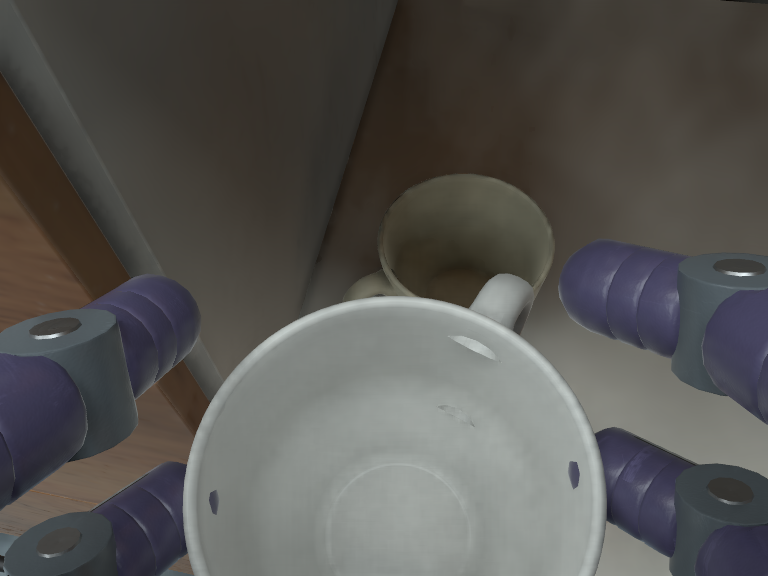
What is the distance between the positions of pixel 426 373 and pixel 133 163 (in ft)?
0.340

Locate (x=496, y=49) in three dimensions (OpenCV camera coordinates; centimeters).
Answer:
(8.3, -17.7, 52.1)

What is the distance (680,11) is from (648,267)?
491mm

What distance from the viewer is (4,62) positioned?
16.3 centimetres

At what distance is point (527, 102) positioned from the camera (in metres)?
0.489

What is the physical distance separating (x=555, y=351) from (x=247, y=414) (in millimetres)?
249

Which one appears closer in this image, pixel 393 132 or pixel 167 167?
pixel 167 167

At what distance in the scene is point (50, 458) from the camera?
0.336 ft

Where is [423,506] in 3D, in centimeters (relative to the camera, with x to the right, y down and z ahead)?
(1.1, 6.1, 19.8)

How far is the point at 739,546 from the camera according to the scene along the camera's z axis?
120 mm

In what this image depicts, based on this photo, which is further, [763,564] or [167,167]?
[167,167]

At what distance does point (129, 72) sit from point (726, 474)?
0.581ft

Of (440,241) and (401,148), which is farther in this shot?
(401,148)

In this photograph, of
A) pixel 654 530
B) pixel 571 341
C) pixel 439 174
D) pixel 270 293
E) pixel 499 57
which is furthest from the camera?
pixel 499 57

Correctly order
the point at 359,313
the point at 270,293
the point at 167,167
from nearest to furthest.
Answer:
the point at 359,313, the point at 167,167, the point at 270,293

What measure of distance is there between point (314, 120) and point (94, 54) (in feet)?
0.678

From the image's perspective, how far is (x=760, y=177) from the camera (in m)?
0.443

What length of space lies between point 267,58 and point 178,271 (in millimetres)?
108

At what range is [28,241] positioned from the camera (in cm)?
19.0

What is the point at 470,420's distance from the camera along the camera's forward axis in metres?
0.193

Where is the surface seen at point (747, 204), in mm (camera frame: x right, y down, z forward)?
(223, -51, 432)

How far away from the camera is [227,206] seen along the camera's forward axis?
277mm

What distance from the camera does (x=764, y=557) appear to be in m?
0.116
